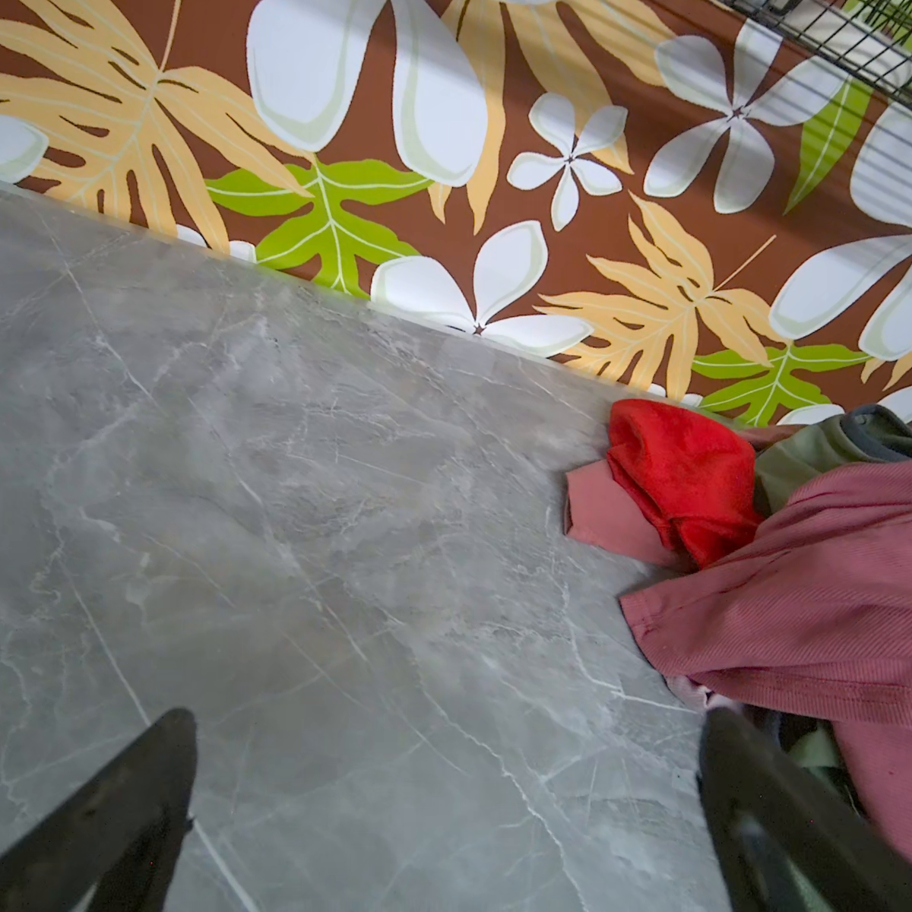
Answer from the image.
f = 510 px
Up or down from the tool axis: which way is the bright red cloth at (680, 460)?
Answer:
down
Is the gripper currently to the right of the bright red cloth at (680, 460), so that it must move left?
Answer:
no
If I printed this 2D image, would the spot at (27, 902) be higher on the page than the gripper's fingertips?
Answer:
no
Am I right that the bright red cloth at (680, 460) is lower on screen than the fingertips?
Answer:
no
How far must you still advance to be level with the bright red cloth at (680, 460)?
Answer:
287 millimetres
